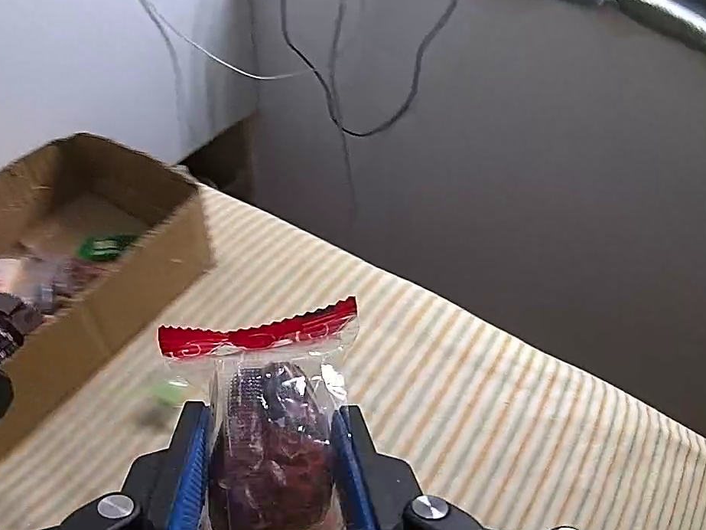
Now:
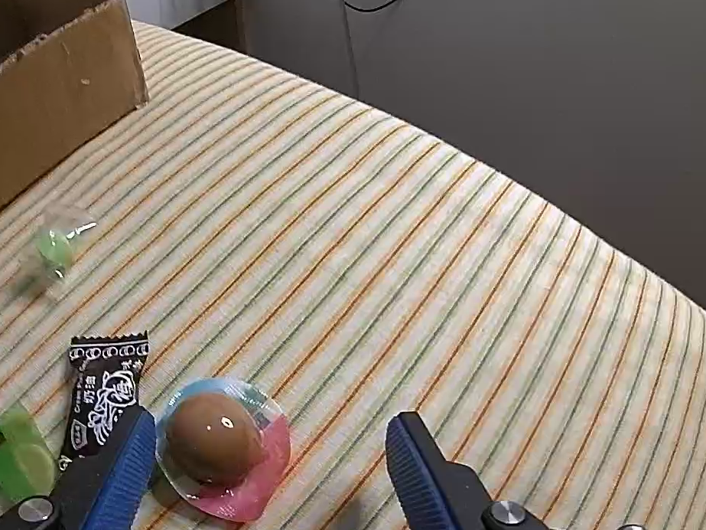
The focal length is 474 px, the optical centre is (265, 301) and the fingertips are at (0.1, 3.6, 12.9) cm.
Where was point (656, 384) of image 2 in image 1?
[585, 457]
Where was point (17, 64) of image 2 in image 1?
[137, 255]
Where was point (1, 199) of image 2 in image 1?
[112, 347]
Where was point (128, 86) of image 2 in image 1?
[201, 258]
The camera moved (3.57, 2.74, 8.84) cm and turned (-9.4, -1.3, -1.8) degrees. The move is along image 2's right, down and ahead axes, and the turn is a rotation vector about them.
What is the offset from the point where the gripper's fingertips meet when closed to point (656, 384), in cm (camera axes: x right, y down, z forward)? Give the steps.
Same point in image 1: (585, 457)
Lens distortion: too large to triangulate
Estimated depth ≈ 13.1 cm
Right of the camera ≈ 14.8 cm
Down from the camera ≈ 3.1 cm
From the fingertips = (right, down, depth) - fingertips = (14.8, 3.1, 13.1) - (0.1, 3.6, 12.9) = (14.7, -0.5, 0.2) cm
Between the fingers? no
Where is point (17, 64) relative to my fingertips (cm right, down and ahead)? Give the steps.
Same point in image 1: (137, 255)
Lens distortion: too large to triangulate
Estimated depth ≈ 15.2 cm
Right of the camera ≈ -9.8 cm
Down from the camera ≈ -9.4 cm
From the fingertips = (right, down, depth) - fingertips = (-9.8, -9.4, 15.2) - (0.1, 3.6, 12.9) = (-9.9, -13.0, 2.3) cm
Between the fingers? no
